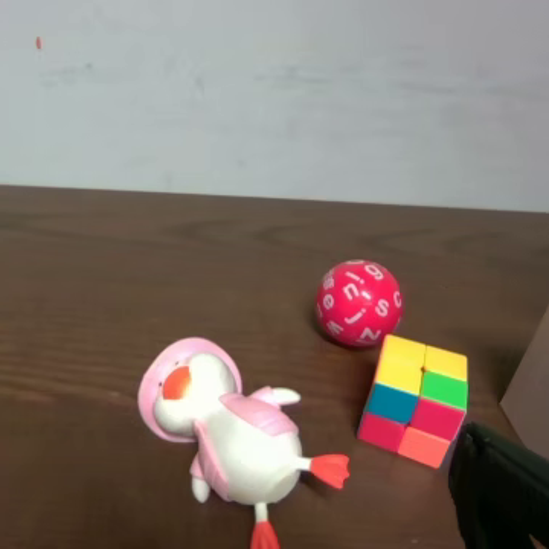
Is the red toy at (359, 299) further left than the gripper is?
no
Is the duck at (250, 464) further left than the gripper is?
no
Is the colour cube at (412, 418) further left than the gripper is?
no
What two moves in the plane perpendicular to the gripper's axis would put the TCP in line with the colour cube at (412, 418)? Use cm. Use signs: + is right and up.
[11.5, -12.2]
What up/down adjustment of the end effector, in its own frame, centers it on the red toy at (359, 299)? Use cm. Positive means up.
-9.4
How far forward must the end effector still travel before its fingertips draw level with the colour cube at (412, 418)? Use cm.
14.4
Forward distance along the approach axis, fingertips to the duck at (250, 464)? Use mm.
105
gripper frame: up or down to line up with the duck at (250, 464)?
down
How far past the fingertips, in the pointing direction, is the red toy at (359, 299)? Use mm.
232
